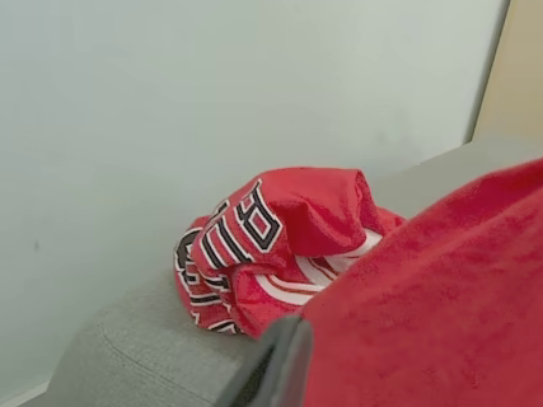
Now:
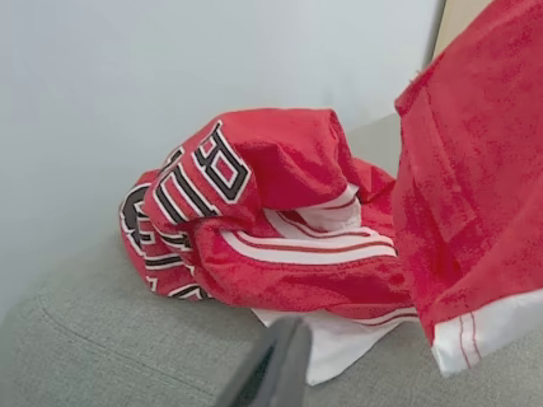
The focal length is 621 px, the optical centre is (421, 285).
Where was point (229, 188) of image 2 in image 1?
[263, 240]
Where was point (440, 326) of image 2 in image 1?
moved
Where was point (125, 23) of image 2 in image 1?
[190, 80]
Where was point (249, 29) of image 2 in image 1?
[303, 81]
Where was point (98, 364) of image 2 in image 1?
[145, 385]
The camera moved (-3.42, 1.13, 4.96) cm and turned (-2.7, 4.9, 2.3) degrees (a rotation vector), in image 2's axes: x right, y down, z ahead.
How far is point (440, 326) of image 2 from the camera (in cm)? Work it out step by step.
Same point in image 1: it moved, so can't triangulate
Depth by eye ≈ 22.9 cm
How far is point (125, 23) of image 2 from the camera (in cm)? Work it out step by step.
Same point in image 1: (190, 80)
Lens distortion: too large to triangulate
Depth by eye ≈ 66.6 cm
